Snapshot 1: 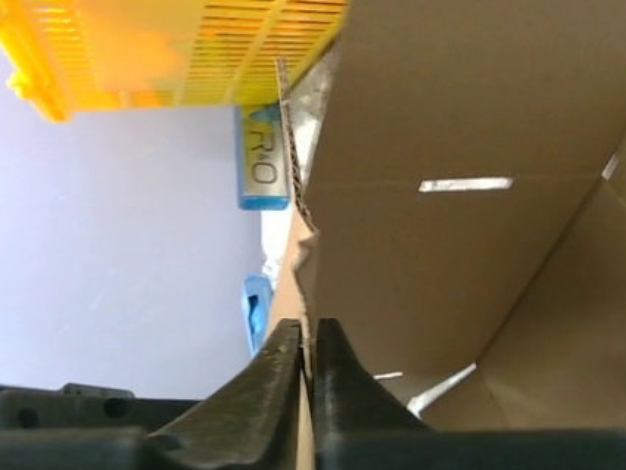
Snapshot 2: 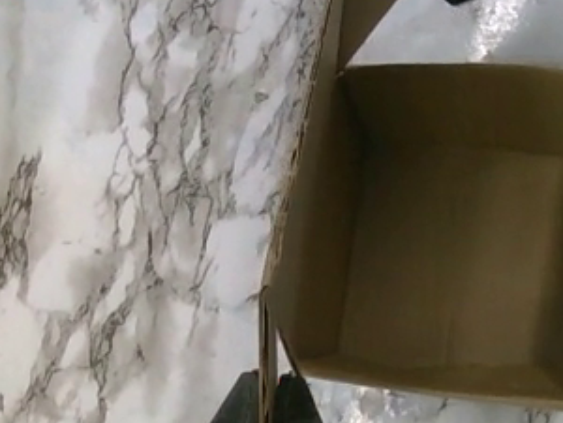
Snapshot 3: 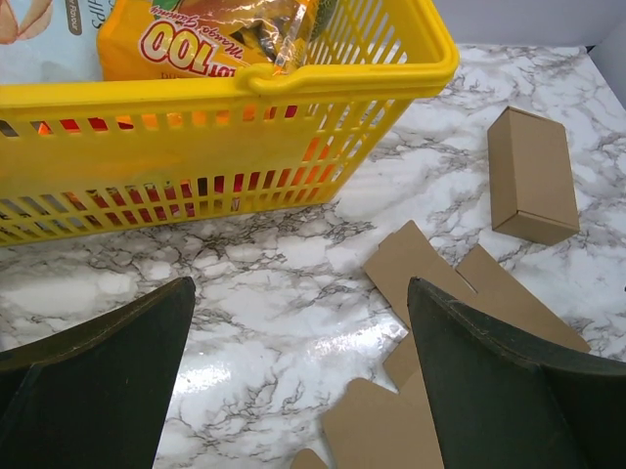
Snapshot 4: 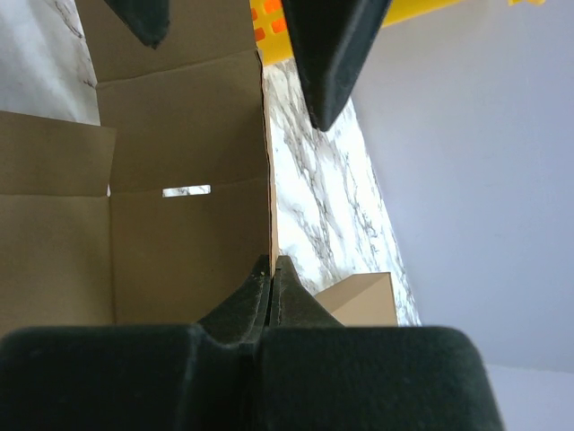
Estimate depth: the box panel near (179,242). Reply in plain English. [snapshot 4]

Approximately 7.3 inches.

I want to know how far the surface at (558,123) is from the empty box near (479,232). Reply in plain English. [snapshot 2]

~2.1 inches

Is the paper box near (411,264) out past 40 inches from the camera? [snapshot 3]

Nope.

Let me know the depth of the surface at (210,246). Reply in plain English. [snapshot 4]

7.1 inches or so.

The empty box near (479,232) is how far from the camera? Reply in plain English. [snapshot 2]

It's 11.9 inches away.

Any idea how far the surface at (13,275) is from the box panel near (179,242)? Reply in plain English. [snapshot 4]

I'd say 3.1 inches.

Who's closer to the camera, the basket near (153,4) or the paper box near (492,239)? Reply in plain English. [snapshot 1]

Looks like the paper box.

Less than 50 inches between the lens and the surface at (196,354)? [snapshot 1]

Yep.

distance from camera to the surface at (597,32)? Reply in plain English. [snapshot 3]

About 29.0 inches.

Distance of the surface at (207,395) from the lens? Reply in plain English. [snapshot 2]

It's roughly 13.2 inches from the lens.

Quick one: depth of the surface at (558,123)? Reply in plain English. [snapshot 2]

10.9 inches or so.

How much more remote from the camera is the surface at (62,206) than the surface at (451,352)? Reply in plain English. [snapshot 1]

Something like 19.4 inches.

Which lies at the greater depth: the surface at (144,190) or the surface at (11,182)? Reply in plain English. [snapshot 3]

The surface at (144,190) is farther.

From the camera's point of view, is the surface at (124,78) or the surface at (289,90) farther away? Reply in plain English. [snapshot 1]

The surface at (289,90) is further away.

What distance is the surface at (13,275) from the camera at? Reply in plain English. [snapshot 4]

I'd estimate 6.5 inches.

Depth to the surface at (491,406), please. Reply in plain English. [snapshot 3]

Roughly 3.2 inches from the viewpoint.

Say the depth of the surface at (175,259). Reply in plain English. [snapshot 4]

The surface at (175,259) sits about 7.3 inches away.

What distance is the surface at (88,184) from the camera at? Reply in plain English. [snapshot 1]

Its depth is about 29.1 inches.

